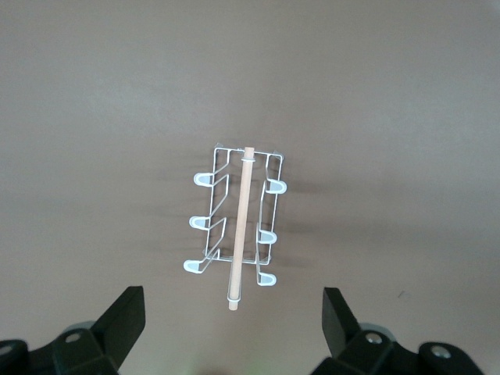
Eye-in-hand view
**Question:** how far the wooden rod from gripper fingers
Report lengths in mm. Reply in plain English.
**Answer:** Estimated at 303 mm.

